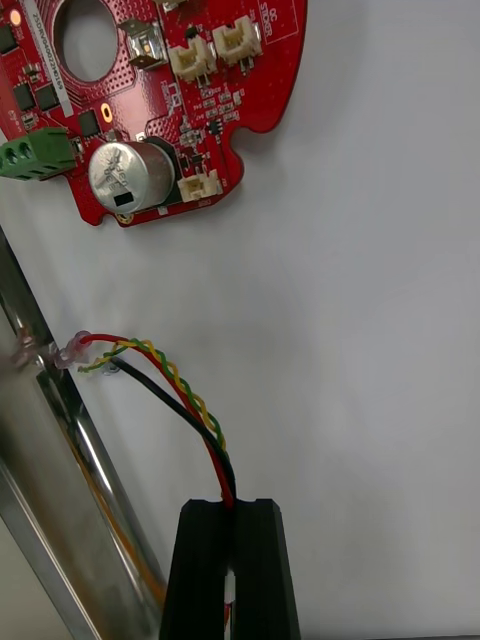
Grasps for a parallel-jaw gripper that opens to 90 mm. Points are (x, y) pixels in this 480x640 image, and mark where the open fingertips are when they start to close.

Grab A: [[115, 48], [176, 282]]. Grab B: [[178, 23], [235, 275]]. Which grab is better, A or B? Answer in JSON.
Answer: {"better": "A", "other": "slips"}

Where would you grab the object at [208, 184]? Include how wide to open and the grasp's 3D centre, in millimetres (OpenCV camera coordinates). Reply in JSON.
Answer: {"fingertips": [[153, 91], [170, 250]], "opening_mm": 38, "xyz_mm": [-17, -36, 99]}

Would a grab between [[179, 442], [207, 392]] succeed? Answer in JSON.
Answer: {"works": true}

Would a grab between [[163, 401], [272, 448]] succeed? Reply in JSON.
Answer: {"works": false, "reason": "slips"}

